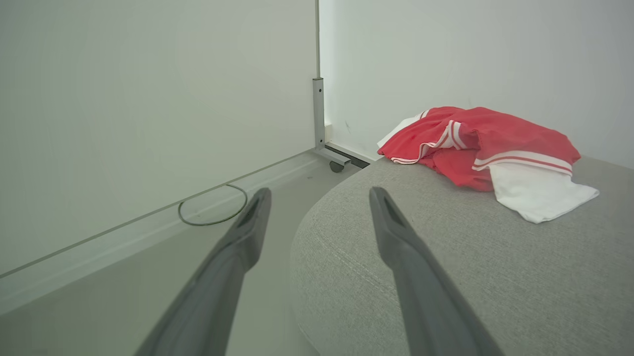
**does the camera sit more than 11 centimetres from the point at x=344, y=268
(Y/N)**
Y.

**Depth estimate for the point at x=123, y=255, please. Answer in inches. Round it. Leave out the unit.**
26

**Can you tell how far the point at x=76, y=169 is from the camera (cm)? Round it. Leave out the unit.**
53

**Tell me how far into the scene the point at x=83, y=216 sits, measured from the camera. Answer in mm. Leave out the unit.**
570

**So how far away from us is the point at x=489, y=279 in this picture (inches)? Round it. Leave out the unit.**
9

